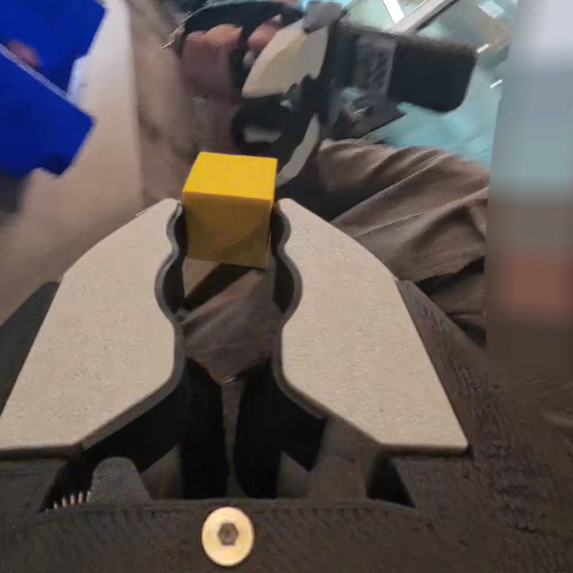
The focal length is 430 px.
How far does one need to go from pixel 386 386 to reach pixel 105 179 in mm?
447

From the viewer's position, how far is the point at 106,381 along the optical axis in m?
0.071

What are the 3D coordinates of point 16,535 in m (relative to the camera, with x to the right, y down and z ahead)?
(-0.031, 0.028, 0.050)

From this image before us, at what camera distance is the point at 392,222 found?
0.506 m

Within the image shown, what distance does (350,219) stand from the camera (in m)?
0.526

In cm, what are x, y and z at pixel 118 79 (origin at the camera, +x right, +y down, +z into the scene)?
(-24.4, -30.4, 57.1)

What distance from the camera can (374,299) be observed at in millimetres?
92

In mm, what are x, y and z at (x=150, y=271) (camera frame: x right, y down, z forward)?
(-31, -4, 94)

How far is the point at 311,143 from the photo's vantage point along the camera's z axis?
28.3 centimetres

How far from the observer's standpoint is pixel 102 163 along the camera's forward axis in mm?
454

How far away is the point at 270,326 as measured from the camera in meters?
0.501

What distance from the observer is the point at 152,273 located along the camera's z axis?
9.3 cm

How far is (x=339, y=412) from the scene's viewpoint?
0.071 metres
